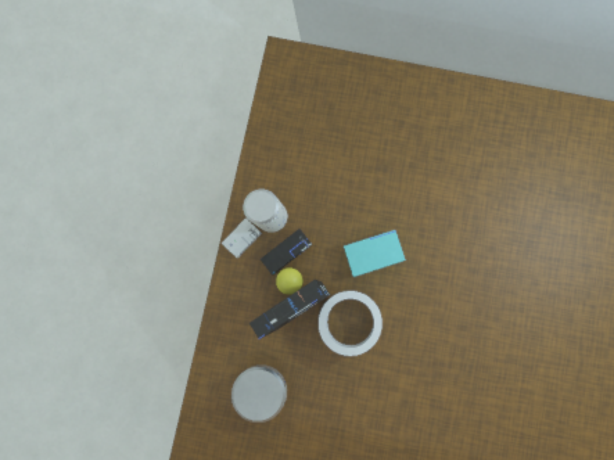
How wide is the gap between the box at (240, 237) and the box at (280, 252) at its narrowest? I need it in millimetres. 31mm
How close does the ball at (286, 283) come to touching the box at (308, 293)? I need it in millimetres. 8mm
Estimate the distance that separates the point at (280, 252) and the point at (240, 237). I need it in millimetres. 74mm
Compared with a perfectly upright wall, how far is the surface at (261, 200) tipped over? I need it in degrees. 89°
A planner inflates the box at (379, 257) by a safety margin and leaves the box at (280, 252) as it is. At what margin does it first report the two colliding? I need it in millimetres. 53mm
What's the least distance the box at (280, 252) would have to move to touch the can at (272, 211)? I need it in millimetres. 21mm
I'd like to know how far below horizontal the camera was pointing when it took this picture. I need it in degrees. 83°
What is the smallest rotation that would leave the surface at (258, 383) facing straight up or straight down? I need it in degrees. 0°
